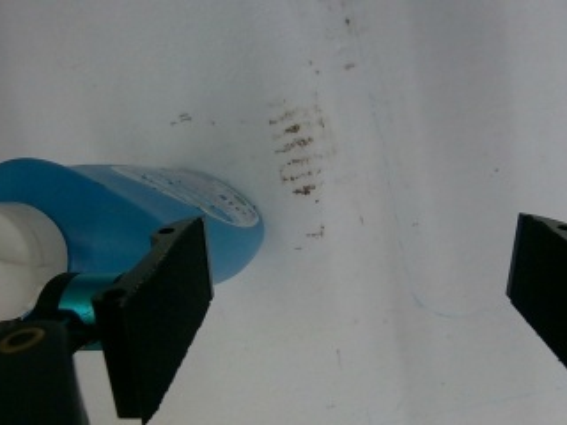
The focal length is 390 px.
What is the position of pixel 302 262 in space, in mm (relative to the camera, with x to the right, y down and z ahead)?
(15, 38, 290)

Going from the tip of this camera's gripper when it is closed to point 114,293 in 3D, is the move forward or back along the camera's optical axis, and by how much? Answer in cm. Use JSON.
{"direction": "back", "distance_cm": 4.3}

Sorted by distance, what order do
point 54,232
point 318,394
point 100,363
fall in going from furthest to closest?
point 100,363 → point 318,394 → point 54,232

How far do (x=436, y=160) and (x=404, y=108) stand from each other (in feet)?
0.145

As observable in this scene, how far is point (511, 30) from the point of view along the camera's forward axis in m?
0.259

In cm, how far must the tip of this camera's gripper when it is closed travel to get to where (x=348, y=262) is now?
18.0

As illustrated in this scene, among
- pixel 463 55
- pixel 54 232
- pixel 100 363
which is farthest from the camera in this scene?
pixel 100 363

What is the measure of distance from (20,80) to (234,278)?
8.66 inches

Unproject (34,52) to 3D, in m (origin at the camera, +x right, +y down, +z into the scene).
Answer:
(-0.185, -0.120, 0.304)

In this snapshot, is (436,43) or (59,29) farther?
(59,29)

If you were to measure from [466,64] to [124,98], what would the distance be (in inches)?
9.92

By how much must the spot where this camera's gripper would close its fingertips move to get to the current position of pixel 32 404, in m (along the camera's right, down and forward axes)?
(-0.049, 0.017, -0.062)

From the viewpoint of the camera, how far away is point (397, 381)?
288 mm

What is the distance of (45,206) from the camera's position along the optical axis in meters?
0.137

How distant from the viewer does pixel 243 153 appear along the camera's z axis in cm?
28.9

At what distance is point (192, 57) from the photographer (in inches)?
11.36

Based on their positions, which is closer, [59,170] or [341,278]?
[59,170]

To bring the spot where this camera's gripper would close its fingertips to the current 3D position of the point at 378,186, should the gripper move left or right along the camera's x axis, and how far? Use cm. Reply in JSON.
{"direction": "right", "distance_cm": 5.1}

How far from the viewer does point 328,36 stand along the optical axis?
10.83 inches

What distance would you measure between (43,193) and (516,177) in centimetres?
28.2

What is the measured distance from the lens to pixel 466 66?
0.265 meters

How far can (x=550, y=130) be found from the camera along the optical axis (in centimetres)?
26.0

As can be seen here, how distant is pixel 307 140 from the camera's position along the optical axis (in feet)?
0.927

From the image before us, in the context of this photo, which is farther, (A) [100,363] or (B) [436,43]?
(A) [100,363]

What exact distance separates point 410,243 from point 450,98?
0.110m

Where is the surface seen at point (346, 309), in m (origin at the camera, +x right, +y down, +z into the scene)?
(0.048, 0.073, 0.288)

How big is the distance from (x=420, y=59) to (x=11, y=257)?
0.263m
